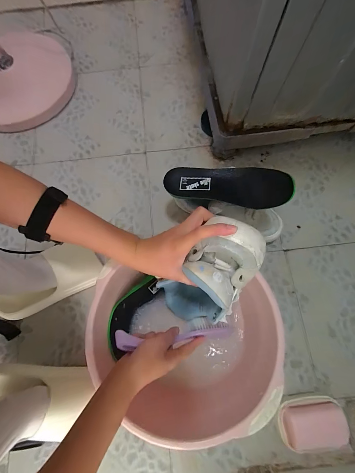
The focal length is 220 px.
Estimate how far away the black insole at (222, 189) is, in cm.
41.1
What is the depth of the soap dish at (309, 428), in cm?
40.0
